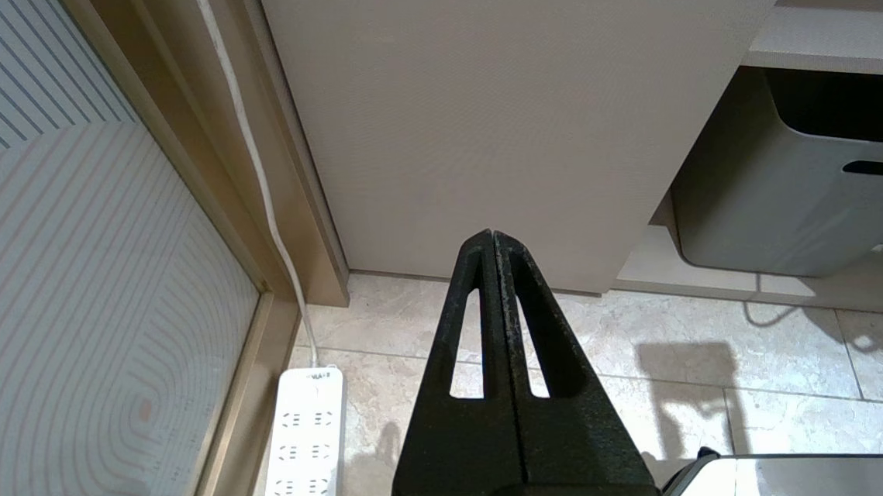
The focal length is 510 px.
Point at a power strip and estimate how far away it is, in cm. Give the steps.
Position in the image: (305, 440)
Edge pixels: (270, 442), (341, 446)
Span in the image = sqrt((341 - 270)**2 + (446 - 442)**2) = 71 px
Actual span ~ 9.4 cm
Distance = focal length * actual span / span in the image = 510 * 9.4 / 71 = 67.5 cm
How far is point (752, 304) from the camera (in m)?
0.803
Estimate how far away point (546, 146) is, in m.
0.532
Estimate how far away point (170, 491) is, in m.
0.520
